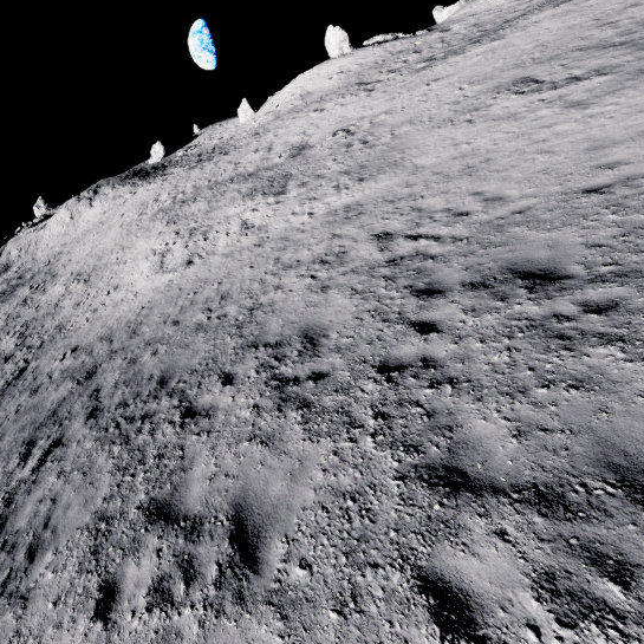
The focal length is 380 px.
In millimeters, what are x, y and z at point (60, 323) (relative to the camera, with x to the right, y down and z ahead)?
(-13964, 107, 19921)

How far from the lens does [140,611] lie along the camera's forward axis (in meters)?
4.07

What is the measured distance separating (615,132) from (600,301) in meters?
6.77

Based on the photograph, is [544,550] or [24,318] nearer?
[544,550]

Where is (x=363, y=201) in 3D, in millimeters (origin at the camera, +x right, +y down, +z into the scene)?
(1481, -4330, 14049)

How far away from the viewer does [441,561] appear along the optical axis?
10.6ft

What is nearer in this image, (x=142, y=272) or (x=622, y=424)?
(x=622, y=424)

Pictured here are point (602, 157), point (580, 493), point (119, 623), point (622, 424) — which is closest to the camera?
point (580, 493)

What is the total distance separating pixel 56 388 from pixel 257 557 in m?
11.6

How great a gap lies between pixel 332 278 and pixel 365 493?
21.7 feet

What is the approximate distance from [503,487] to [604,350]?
84.4 inches

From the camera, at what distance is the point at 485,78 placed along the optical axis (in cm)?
1833

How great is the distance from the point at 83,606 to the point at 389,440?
4358mm

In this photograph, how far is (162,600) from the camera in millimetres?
4067

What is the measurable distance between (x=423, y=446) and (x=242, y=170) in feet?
94.9

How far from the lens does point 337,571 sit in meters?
3.55

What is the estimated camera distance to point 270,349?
811 cm

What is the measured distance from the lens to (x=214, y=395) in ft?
24.6

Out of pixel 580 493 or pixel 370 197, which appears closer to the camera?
pixel 580 493

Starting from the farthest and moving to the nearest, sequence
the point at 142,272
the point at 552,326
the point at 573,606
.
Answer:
the point at 142,272, the point at 552,326, the point at 573,606

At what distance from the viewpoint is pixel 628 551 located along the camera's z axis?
9.14 ft

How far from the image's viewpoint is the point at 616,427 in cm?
361

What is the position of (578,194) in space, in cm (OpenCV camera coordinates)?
(517, -255, 793)
